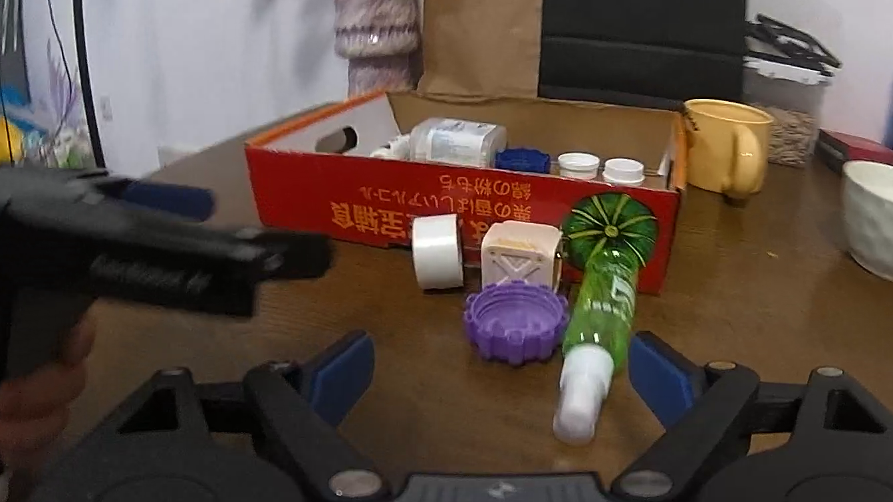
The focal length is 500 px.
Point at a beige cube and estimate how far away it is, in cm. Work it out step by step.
Location: (520, 261)
Opposite edges: (480, 253), (556, 255)
Apparent size = √((556 − 480)² + (255 − 253)²) = 76 px
True size ≈ 4.3 cm
Depth = focal length × true size / apparent size = 500 × 4.3 / 76 = 28.3 cm
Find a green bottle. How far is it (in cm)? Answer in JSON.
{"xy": [606, 294], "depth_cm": 24.9}
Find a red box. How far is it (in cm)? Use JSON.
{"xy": [316, 201], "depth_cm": 35.4}
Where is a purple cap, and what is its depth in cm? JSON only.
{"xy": [516, 321], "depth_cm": 24.8}
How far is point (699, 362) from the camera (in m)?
0.242
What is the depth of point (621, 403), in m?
0.219
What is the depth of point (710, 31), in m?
0.509
